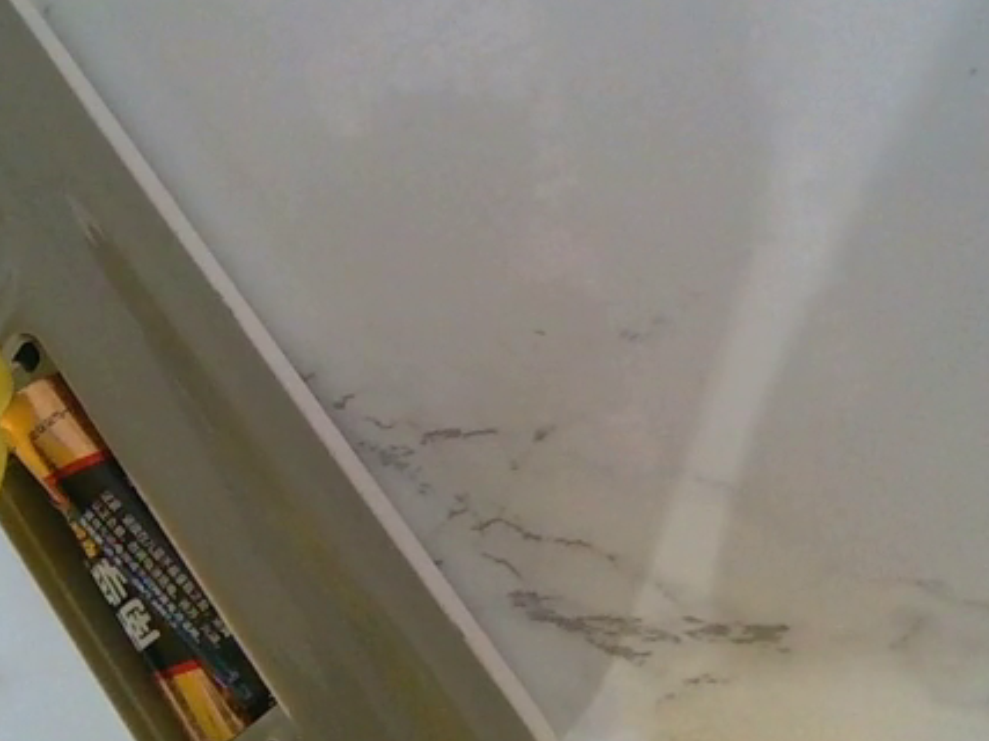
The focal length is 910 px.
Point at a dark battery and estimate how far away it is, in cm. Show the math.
Position in the image: (56, 441)
Opposite edges: (18, 392), (242, 725)
Span in the image = √((242 − 18)² + (725 − 392)²) = 401 px
Real span ≈ 4.5 cm
Distance from the camera = focal length × real span / span in the image = 910 × 4.5 / 401 = 10.2 cm
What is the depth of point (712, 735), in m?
0.093
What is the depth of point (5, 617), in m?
0.157
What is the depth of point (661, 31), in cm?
8.2
